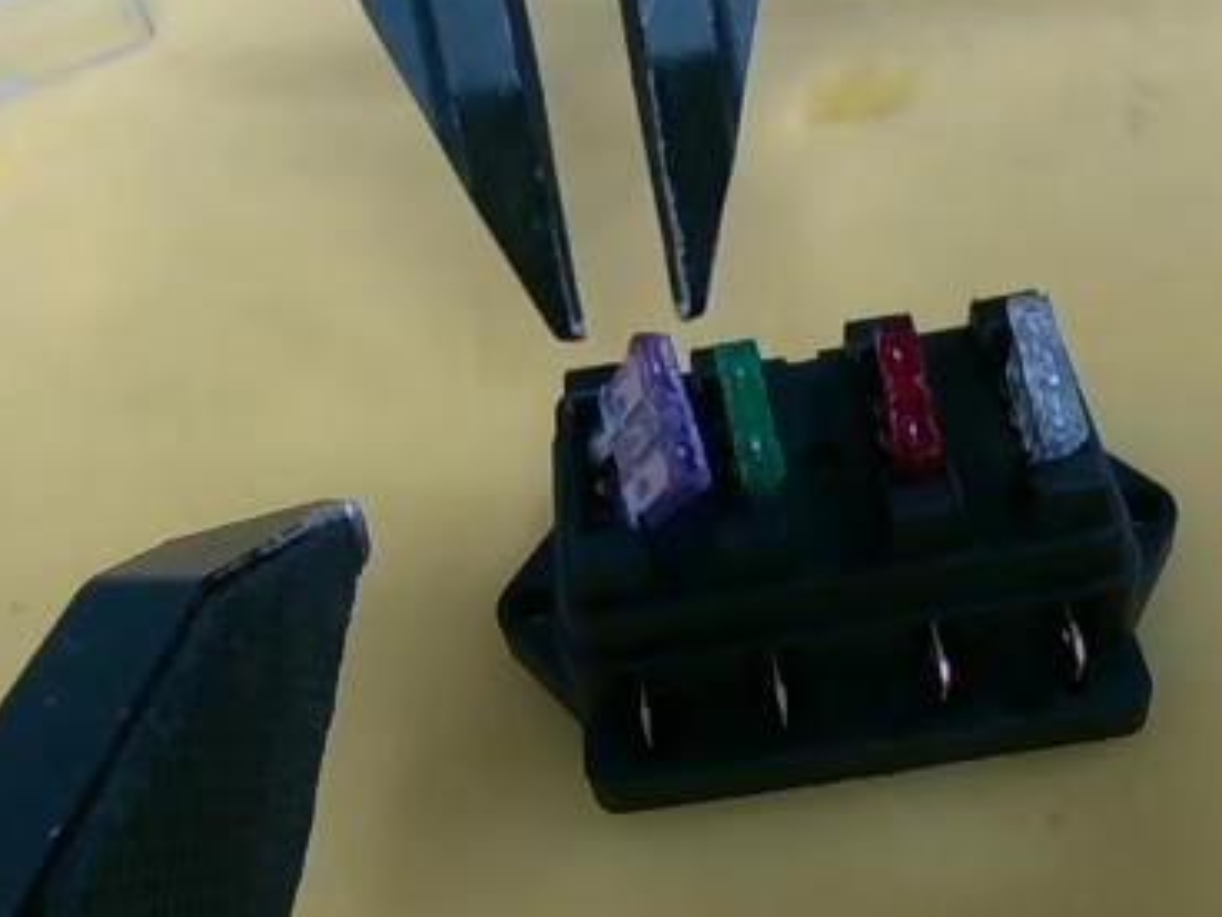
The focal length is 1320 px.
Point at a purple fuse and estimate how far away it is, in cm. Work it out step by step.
Pixel: (649, 416)
Edges: (624, 359), (673, 518)
Size in pixels = √((673 - 624)² + (518 - 359)²) = 166 px
Actual size ≈ 1.9 cm
Depth = focal length × actual size / size in pixels = 1320 × 1.9 / 166 = 15.1 cm
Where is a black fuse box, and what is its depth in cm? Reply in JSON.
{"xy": [861, 622], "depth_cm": 13.8}
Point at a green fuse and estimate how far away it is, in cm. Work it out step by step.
Pixel: (735, 360)
Edges: (734, 345), (767, 497)
Size in pixels = √((767 - 734)² + (497 - 345)²) = 156 px
Actual size ≈ 1.7 cm
Depth = focal length × actual size / size in pixels = 1320 × 1.7 / 156 = 14.4 cm
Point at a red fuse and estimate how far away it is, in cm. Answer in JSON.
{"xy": [914, 440], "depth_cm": 13.8}
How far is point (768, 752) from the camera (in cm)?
14.4
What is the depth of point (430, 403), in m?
0.192
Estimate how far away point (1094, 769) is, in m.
0.146
